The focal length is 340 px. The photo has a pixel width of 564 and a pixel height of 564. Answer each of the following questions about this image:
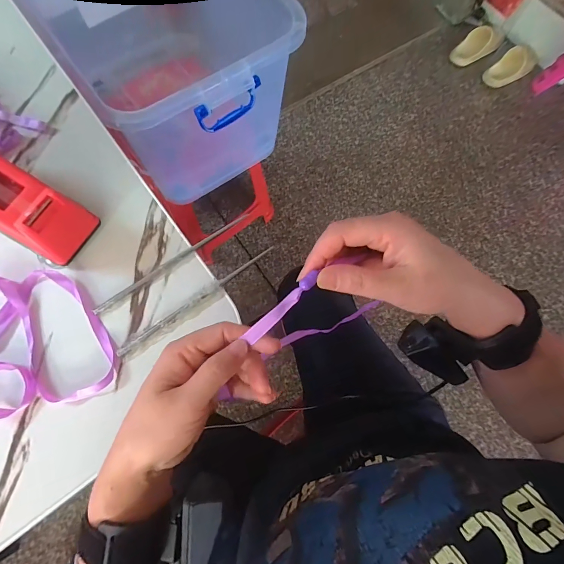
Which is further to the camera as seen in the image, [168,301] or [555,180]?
[555,180]

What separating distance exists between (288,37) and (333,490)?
1.885ft

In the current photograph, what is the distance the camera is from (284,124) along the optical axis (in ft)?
4.07

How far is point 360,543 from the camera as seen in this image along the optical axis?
199 mm

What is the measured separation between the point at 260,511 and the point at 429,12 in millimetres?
1720

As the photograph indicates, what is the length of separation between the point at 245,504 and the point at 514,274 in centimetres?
110.1

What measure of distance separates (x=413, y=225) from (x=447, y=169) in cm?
115.6

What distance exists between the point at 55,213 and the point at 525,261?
1.29m

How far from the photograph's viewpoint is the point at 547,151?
3.914 ft

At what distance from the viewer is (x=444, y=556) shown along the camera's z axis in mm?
181

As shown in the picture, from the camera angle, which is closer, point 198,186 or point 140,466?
point 140,466

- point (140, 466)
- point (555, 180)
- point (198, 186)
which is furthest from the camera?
point (555, 180)

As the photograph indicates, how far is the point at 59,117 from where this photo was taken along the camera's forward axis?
406 millimetres

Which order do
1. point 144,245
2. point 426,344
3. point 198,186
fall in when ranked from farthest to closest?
point 198,186 → point 144,245 → point 426,344

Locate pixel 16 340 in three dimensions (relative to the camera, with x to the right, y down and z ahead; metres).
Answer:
(-0.258, 0.057, 0.329)

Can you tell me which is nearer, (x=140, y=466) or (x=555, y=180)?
(x=140, y=466)

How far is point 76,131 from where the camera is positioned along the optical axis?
40.1 cm

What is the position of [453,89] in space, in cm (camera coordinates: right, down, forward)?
(64.4, -72.3, 126.7)

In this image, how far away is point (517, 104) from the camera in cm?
123.0

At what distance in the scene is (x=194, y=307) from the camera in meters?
0.34

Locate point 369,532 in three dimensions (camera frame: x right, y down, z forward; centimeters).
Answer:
(5.2, 14.9, 20.1)

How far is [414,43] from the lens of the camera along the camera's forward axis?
1.31 m

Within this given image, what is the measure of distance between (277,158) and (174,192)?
617 mm
